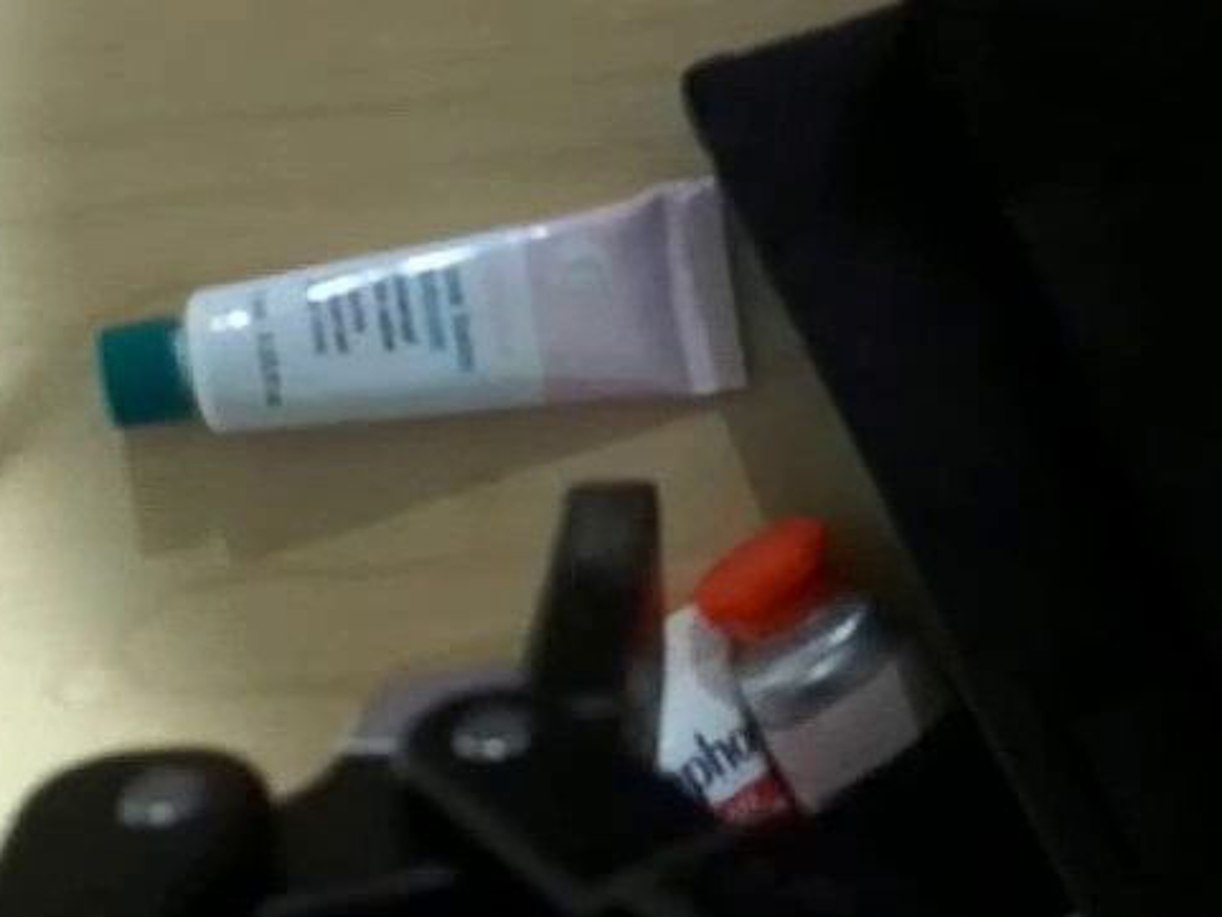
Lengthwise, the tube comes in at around 6.1 centimetres.
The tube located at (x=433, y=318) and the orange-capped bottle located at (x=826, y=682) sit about 5.8 centimetres from each other.
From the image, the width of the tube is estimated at 1.9 centimetres.
